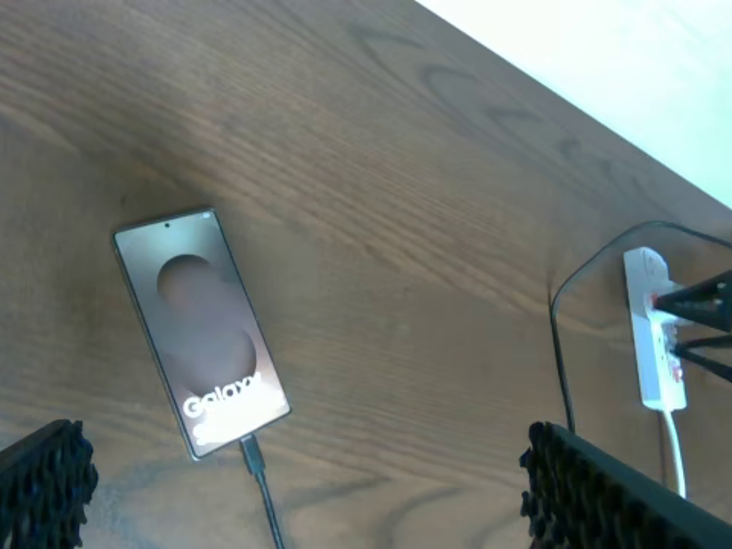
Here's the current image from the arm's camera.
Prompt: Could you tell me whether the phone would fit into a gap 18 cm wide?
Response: yep

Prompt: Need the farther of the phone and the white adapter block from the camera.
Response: the white adapter block

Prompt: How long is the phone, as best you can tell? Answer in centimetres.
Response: 15.9 cm

